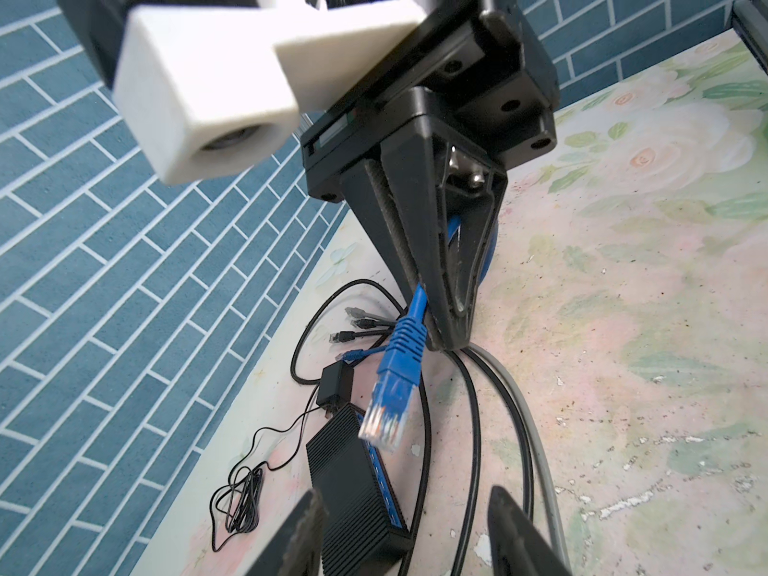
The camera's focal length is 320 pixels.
The range from the camera to the small black box located at column 367, row 536 is twenty-four centimetres.
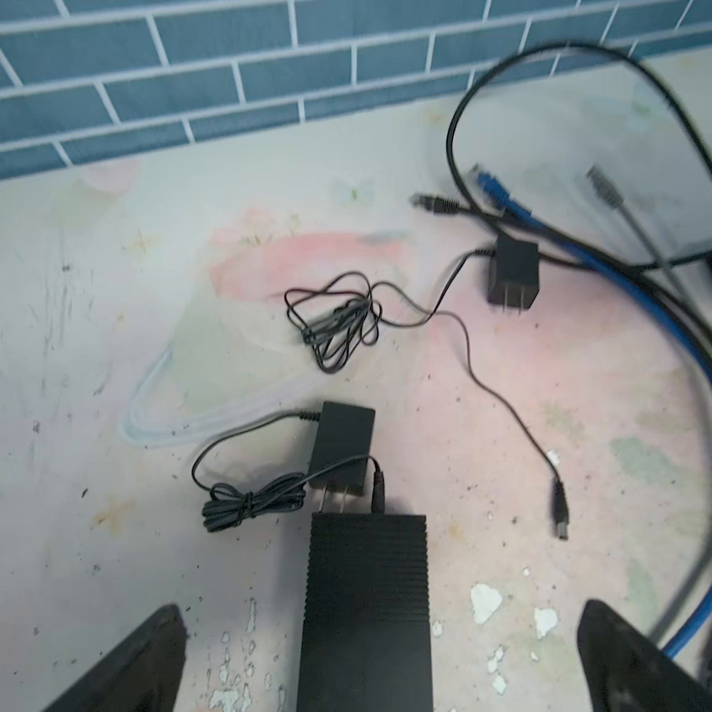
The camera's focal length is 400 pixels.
The range from the camera to the plug located at column 514, row 265 is thirty-two centimetres.
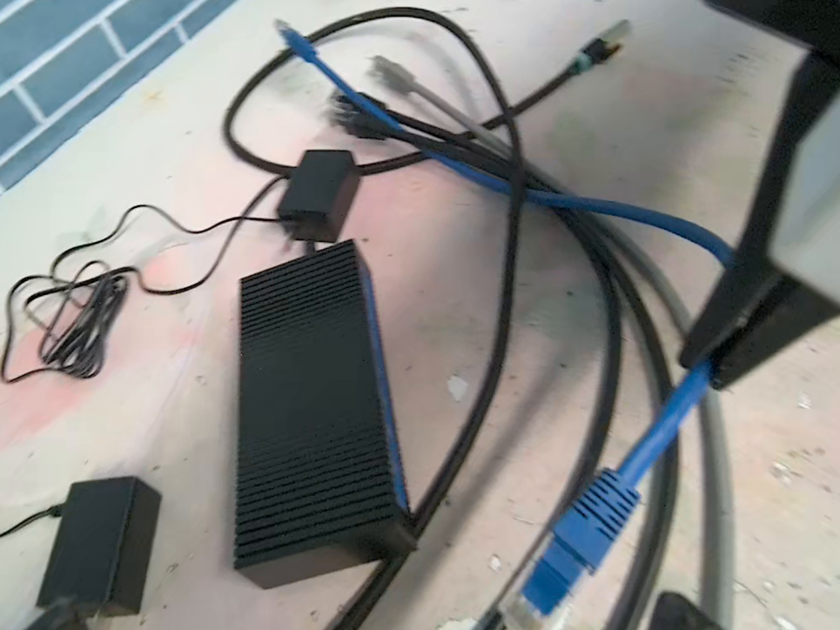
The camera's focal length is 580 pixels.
The range from the camera to the larger black ribbed box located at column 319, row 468 is twenty-three centimetres.
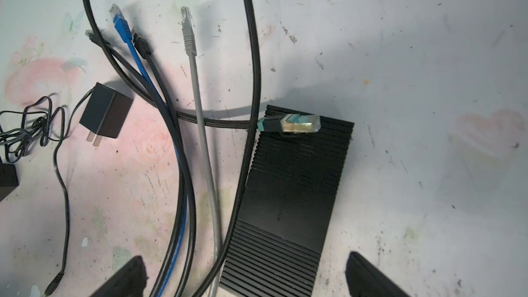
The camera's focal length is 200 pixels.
The range from the camera to the black adapter located at column 108, row 107 is twenty-two centimetres.
